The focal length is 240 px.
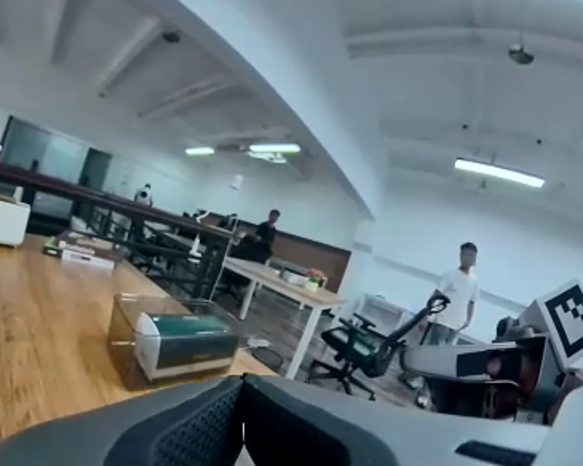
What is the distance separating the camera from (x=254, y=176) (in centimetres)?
618.0

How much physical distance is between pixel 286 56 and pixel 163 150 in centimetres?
545.5

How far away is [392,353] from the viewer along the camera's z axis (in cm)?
182.0

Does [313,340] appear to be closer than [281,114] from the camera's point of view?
No

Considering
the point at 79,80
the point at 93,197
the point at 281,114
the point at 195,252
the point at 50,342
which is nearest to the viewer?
the point at 50,342

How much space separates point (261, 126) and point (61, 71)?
5109mm

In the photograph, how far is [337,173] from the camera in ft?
10.521

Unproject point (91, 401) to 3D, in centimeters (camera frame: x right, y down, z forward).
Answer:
(-24.2, 21.4, 19.6)

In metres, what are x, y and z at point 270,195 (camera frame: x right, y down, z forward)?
(-0.491, -0.925, 5.948)

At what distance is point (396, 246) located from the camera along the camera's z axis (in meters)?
4.594

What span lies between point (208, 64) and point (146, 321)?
4.598 metres

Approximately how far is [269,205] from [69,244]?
535.8cm

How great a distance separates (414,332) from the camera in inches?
160.15

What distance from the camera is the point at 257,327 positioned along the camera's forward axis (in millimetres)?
2839

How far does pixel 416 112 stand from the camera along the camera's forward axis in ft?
10.951

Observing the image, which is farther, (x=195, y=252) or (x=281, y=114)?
(x=281, y=114)

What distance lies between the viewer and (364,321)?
2337 mm

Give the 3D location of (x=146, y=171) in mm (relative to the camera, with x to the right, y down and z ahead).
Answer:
(-3998, -1830, 5960)

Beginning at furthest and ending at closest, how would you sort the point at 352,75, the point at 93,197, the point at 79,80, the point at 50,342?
1. the point at 79,80
2. the point at 352,75
3. the point at 93,197
4. the point at 50,342

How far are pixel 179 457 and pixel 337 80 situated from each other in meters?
3.211

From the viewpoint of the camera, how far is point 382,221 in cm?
482.4

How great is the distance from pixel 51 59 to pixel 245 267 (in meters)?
6.641

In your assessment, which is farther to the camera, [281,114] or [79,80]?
[79,80]
